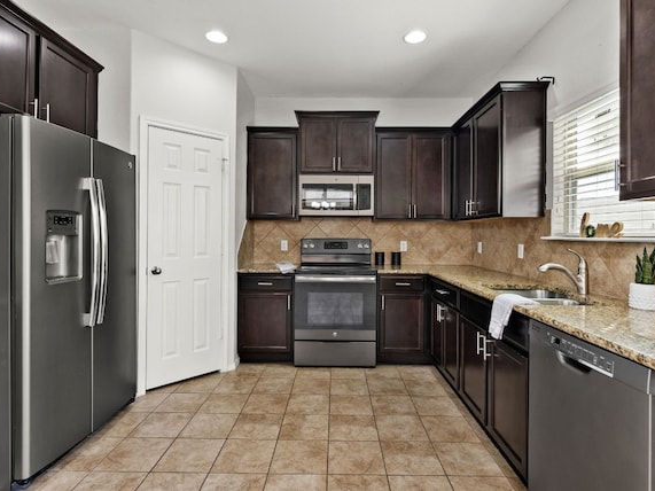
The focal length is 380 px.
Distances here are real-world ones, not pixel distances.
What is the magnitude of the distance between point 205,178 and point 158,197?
43 centimetres

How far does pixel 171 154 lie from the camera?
120 inches

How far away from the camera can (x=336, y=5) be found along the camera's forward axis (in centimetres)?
251

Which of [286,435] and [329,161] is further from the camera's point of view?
[329,161]

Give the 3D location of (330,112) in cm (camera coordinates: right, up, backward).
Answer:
(4, 134, -383)

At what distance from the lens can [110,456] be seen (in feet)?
7.07

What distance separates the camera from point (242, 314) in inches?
143

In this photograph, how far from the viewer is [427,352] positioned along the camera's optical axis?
3.61m

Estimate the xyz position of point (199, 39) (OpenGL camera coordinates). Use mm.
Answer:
(-1002, 1607, -2978)

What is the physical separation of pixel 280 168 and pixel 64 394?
2.63 metres

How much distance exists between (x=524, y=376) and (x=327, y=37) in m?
2.66

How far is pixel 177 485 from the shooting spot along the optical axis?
1900 millimetres

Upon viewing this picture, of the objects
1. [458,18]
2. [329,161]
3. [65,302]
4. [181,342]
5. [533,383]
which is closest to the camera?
[533,383]

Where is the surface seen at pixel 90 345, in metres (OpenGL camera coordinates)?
(-1.41, -0.60, -2.27)

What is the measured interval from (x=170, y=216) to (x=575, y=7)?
10.3 feet

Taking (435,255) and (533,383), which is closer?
(533,383)

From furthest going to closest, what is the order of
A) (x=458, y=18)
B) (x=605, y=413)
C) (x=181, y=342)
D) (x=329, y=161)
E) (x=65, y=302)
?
(x=329, y=161) > (x=181, y=342) > (x=458, y=18) > (x=65, y=302) > (x=605, y=413)

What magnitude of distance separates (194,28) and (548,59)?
2.57 metres

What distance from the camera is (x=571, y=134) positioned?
244 centimetres

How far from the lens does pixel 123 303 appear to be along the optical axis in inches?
104

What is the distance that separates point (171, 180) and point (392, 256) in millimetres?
2359

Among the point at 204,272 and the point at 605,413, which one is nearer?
the point at 605,413

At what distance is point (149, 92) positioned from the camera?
9.68 feet
